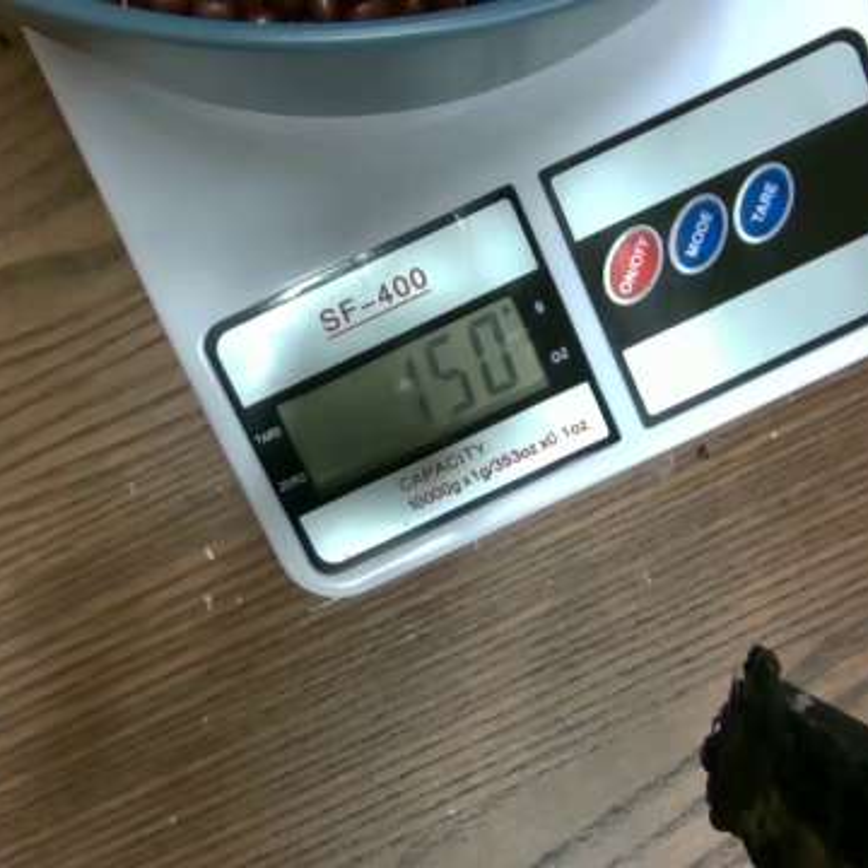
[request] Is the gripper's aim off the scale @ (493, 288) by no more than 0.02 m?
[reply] no
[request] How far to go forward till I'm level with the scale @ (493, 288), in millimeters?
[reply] 82 mm
